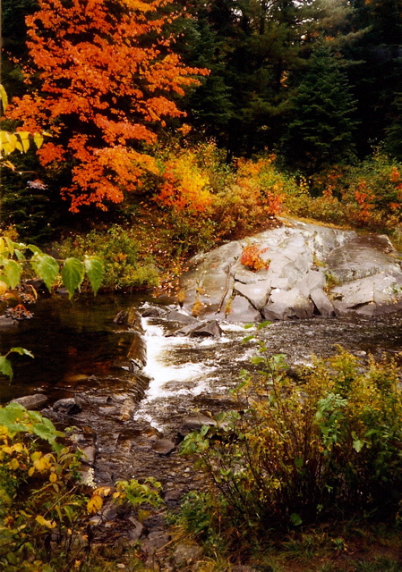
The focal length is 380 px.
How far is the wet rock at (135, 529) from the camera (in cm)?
357.4
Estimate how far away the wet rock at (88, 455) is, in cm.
473.0
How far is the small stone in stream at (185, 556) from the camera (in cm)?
306.4
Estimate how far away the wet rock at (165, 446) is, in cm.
510.2
